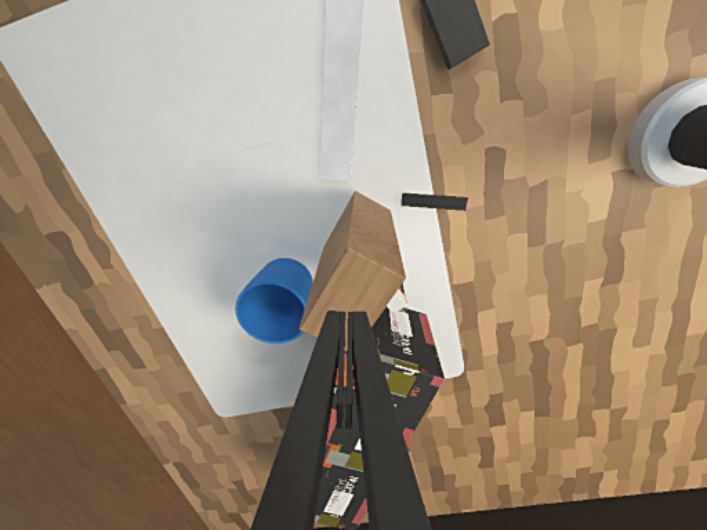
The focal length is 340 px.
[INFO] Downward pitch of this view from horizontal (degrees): 65 degrees
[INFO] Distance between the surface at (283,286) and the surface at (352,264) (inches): 5.0 in
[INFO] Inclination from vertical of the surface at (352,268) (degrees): 90 degrees
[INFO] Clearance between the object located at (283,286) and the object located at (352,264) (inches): 1.1 in
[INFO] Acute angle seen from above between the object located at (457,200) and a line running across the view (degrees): 4 degrees
